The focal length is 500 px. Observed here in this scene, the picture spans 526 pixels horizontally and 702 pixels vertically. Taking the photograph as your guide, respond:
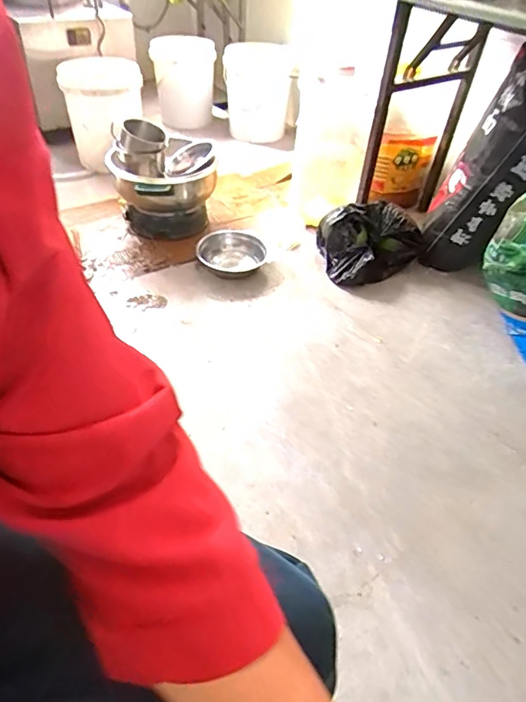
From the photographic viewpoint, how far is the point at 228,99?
90.43 inches

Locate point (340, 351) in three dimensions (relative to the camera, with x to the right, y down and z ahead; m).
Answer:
(0.199, 0.002, 1.300)

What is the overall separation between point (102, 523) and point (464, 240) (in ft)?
4.794

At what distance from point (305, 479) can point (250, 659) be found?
811mm

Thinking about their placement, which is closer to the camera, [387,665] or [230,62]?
[387,665]

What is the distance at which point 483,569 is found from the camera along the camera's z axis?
2.908ft

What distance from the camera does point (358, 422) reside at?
3.790ft

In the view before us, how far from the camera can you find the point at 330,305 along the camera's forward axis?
1.449m

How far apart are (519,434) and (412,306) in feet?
1.545

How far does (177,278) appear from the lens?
1.553 m

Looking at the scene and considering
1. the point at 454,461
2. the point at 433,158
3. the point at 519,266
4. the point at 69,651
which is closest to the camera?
the point at 69,651

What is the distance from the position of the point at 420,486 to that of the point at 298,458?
0.840 ft

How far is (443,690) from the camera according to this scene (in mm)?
768

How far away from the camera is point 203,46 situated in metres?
2.272

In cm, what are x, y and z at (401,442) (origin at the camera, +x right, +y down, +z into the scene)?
(30.4, 20.1, 110.9)

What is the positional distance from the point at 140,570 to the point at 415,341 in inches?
45.87

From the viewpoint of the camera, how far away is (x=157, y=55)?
2.290 m

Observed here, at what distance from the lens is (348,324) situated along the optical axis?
1386 mm

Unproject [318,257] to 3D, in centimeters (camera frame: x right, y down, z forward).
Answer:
(17.8, -30.0, 162.1)

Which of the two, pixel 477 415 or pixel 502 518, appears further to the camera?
pixel 477 415

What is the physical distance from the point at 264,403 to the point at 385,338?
0.384m

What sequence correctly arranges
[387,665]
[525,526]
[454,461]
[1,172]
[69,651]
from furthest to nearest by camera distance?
[454,461]
[525,526]
[387,665]
[69,651]
[1,172]
